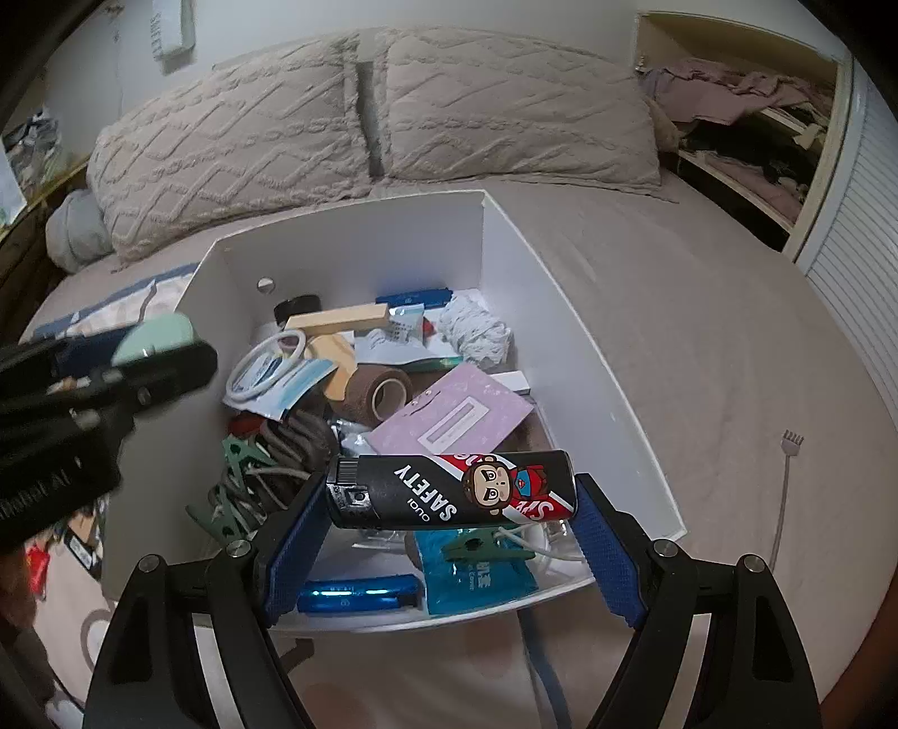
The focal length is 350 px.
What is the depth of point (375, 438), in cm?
21.4
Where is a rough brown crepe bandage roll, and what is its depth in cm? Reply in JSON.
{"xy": [379, 391], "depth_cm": 22.0}
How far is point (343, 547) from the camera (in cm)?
18.2
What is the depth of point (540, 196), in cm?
56.7
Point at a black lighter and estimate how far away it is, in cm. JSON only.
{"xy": [466, 489], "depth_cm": 10.1}
